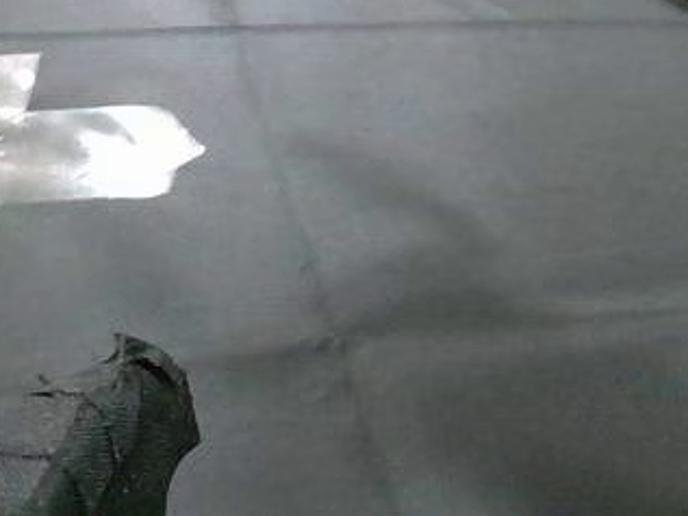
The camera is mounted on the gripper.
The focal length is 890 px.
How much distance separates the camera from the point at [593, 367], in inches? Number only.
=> 8.6
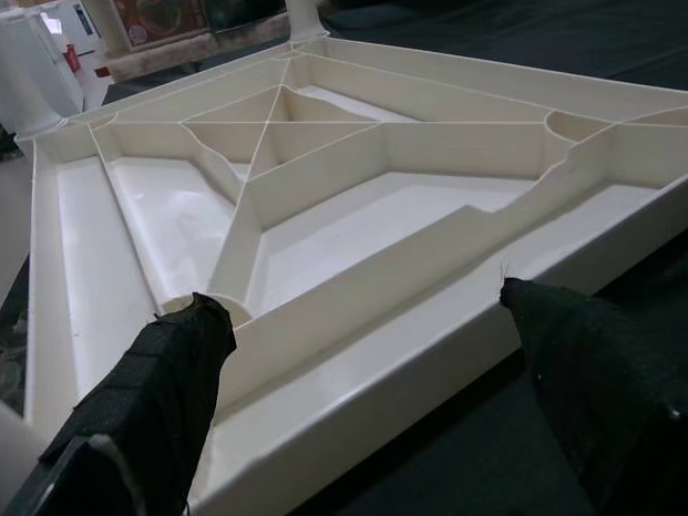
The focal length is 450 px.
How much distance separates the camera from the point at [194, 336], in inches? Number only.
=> 3.2
